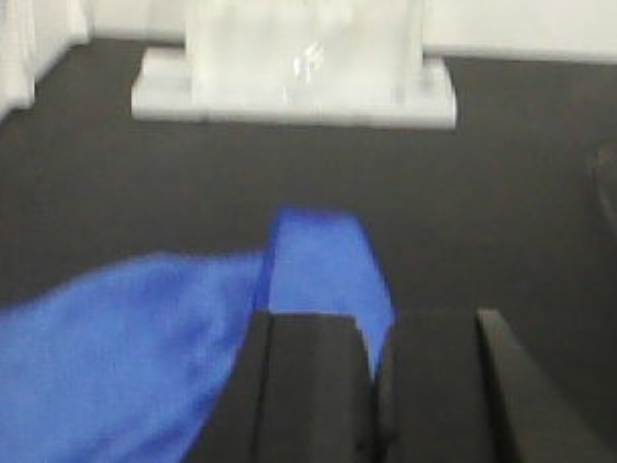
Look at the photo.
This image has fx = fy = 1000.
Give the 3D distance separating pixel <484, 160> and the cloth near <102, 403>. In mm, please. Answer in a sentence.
The straight-line distance between pixel <484, 160> and the cloth near <102, 403> is 305 mm.
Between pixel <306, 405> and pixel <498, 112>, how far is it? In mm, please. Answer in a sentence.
The segment joining pixel <498, 112> and pixel <306, 405> has a length of 615 mm.
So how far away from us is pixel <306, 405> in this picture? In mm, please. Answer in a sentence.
By my estimate, pixel <306, 405> is 97 mm from the camera.
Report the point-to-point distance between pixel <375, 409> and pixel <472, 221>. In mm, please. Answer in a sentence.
The 3D distance between pixel <375, 409> and pixel <472, 221> comes to 461 mm.
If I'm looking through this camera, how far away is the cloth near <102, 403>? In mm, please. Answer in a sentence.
By my estimate, the cloth near <102, 403> is 410 mm from the camera.
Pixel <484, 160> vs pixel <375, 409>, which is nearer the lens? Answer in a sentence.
Comparing pixel <484, 160> and pixel <375, 409>, the smaller distance from the camera belongs to pixel <375, 409>.
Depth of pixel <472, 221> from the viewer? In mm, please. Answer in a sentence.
The camera sees pixel <472, 221> at a depth of 553 mm.
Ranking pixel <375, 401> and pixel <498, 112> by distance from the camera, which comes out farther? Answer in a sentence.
When pixel <375, 401> and pixel <498, 112> are compared by camera distance, the farther is pixel <498, 112>.
